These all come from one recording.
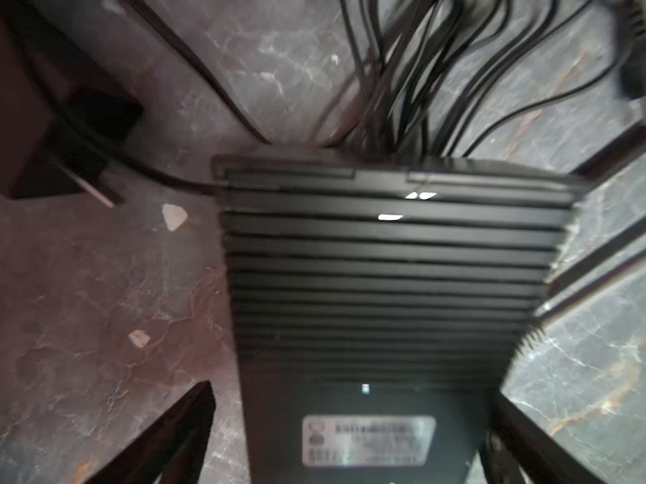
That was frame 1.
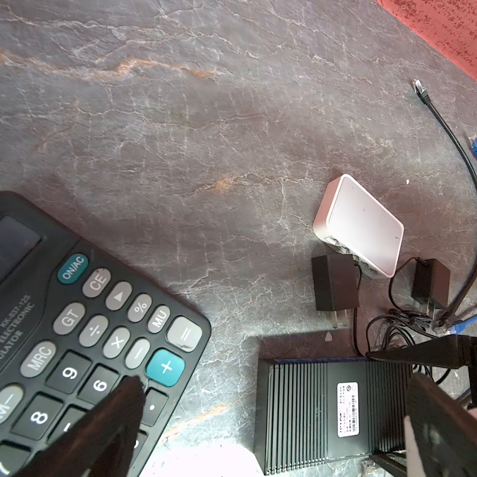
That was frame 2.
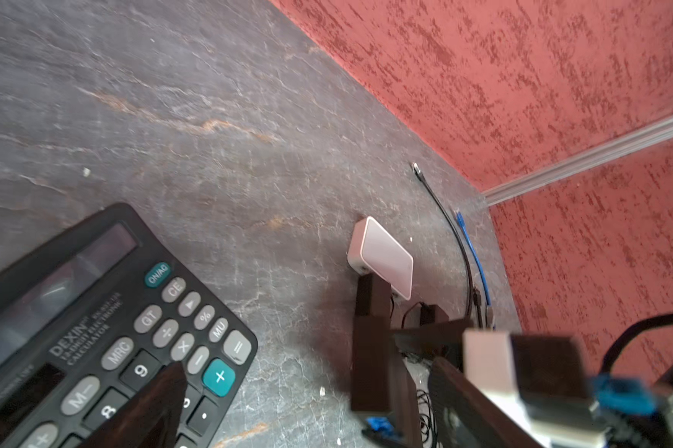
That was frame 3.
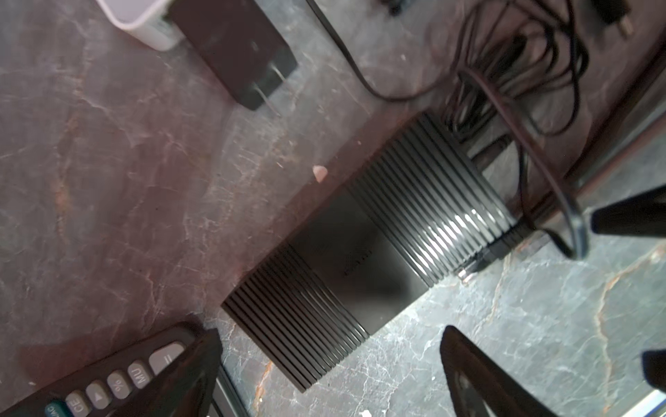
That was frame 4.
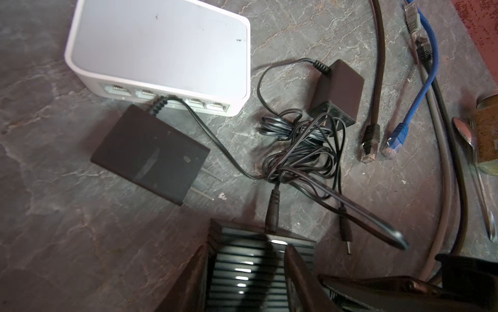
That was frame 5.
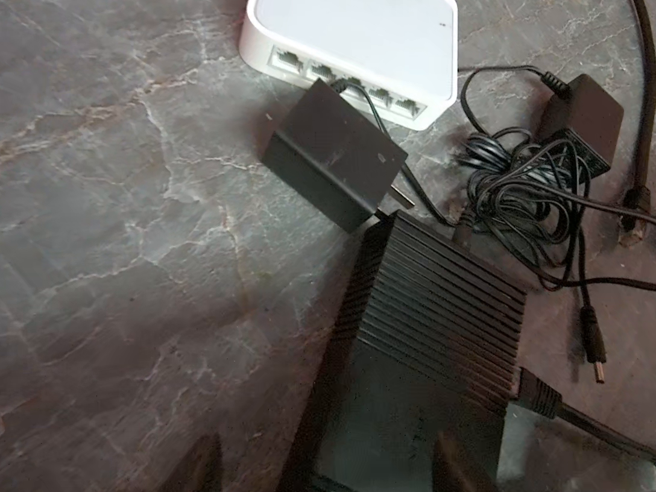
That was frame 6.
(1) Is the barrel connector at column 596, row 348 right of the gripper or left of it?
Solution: right
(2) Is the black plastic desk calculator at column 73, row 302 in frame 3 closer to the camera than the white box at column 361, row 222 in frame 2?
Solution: Yep
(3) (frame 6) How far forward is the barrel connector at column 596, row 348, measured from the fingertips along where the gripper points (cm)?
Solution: 9.0
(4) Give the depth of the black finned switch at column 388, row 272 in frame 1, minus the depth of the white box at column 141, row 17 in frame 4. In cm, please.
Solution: -5.6
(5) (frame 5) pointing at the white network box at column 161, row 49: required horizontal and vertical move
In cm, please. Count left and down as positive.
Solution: [5.2, -9.4]
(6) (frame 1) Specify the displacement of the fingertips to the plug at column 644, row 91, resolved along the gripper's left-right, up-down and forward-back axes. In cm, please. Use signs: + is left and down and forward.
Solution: [-10.0, -8.8, 3.7]
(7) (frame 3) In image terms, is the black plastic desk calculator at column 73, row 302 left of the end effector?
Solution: Yep
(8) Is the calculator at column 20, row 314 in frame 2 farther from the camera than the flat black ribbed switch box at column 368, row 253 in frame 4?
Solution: Yep
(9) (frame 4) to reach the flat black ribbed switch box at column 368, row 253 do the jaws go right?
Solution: Yep
